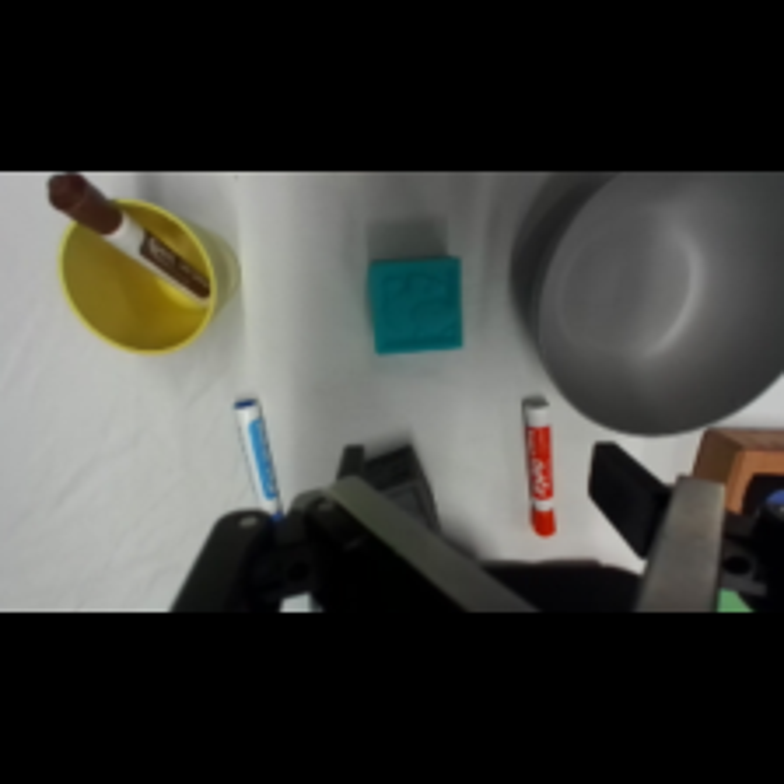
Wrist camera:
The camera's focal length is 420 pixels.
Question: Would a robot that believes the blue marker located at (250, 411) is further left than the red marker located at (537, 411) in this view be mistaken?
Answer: no

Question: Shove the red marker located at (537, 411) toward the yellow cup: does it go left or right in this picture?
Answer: left

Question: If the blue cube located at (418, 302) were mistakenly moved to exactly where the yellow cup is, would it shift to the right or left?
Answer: left

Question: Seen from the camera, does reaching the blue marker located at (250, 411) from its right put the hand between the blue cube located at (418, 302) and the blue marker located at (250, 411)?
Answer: yes

